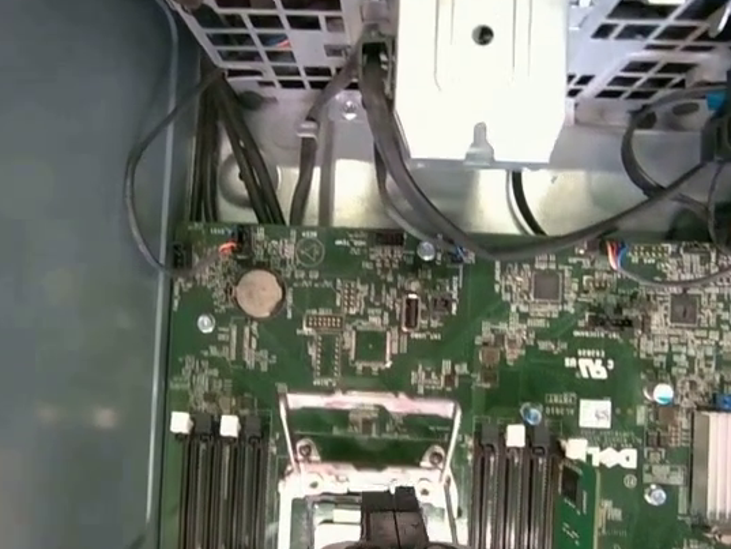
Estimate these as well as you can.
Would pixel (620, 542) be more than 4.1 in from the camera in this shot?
yes
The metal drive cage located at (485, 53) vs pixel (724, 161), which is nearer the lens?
the metal drive cage located at (485, 53)
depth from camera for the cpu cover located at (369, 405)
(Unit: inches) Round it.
roughly 9 in
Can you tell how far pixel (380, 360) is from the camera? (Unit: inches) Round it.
roughly 9 in
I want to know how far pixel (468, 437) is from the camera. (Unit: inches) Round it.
roughly 9 in
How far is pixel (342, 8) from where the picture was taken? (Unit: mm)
roughly 177 mm
